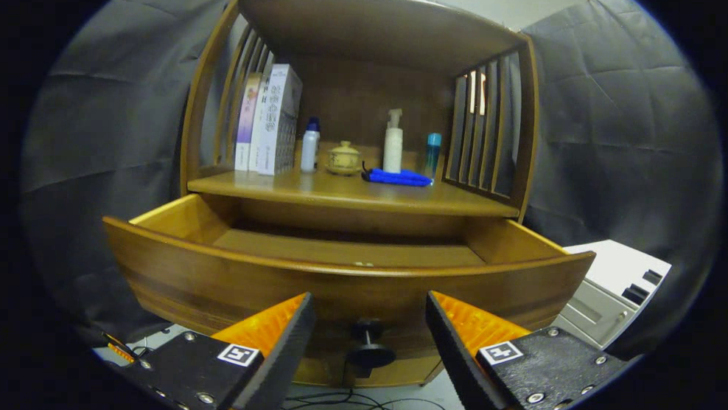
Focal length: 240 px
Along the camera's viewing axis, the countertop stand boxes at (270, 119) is 40.1 centimeters out.
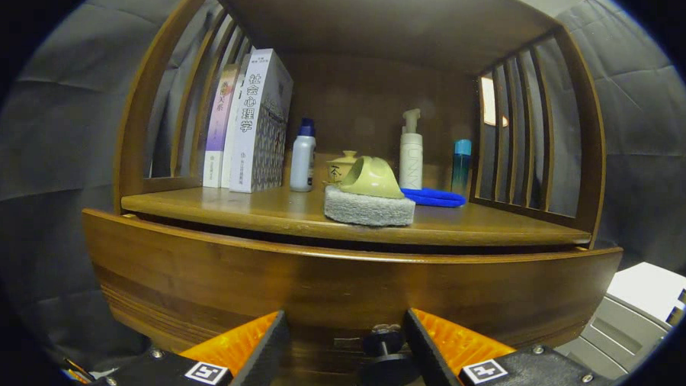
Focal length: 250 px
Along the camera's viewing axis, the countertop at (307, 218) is 19.7 centimeters out.
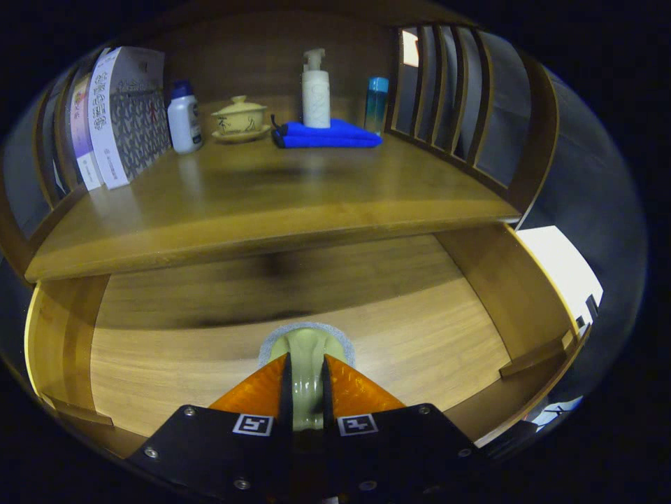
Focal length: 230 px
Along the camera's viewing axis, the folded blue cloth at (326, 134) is 26.0 centimeters out.
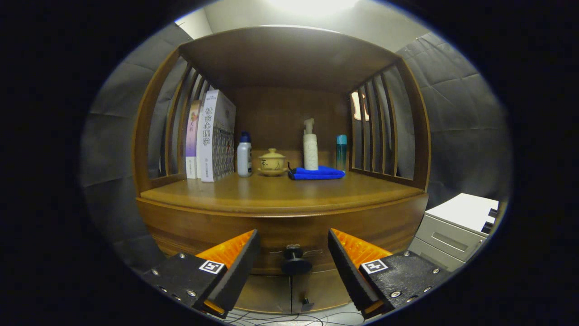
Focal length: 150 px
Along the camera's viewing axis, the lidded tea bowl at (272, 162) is 39.7 centimeters out.
